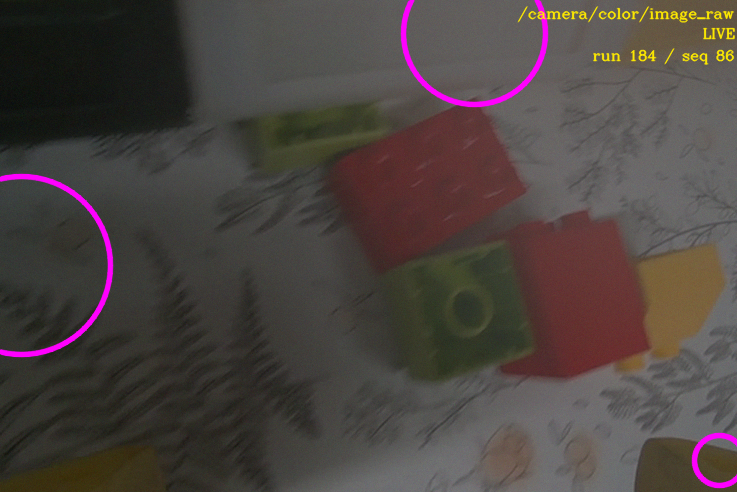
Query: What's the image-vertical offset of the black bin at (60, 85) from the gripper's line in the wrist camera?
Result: up: 5.6 cm
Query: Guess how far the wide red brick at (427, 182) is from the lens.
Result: approximately 15.0 cm
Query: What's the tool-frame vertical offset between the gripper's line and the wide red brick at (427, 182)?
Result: up: 2.6 cm
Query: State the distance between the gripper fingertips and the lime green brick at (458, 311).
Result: approximately 6.4 cm
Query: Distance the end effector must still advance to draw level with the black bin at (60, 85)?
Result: approximately 4.3 cm
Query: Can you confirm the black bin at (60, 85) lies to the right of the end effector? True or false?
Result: false
